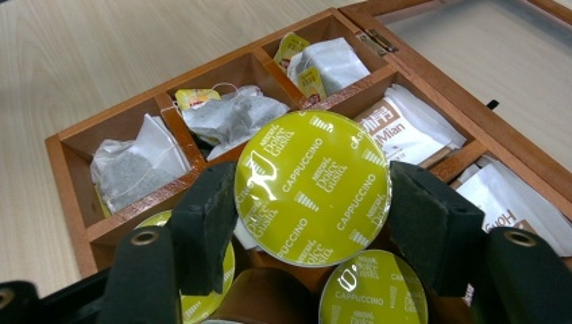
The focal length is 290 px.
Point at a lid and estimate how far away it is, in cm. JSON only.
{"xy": [312, 192], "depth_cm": 8.5}
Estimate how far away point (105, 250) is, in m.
0.133
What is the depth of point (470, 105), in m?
0.160
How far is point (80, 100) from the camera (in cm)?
23.4
